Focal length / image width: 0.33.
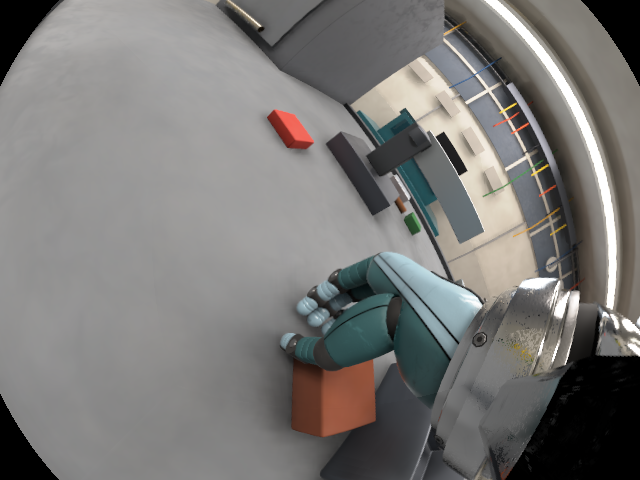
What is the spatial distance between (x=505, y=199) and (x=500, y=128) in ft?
3.872

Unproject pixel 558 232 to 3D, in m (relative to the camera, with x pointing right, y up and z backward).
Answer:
(4.238, 0.133, -2.074)

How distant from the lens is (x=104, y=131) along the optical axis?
83 mm

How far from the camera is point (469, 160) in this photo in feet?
8.898

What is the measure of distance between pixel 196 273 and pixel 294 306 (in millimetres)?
78

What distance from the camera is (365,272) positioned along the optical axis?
12.5 cm

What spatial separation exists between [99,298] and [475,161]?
12.869 ft

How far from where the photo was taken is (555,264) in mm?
2123

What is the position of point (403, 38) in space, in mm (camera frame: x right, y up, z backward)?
(276, 665, -442)

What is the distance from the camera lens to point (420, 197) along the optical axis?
8.079ft

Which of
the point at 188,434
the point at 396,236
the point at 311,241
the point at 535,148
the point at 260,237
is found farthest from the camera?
the point at 535,148

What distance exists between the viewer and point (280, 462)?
82mm

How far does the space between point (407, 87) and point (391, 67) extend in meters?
3.096

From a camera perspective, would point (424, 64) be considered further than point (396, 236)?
Yes

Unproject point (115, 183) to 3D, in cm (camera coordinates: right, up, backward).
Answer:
(-12.8, 3.5, -8.7)

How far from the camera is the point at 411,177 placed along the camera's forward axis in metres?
2.436

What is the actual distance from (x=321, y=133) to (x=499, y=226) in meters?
3.883

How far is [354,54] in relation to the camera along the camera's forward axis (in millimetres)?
468

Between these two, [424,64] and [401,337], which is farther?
[424,64]

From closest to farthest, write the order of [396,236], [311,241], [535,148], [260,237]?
[260,237], [311,241], [396,236], [535,148]

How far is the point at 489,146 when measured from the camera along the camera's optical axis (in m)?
2.454

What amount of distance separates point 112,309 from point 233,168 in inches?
5.79

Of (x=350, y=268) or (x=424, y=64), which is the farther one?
(x=424, y=64)
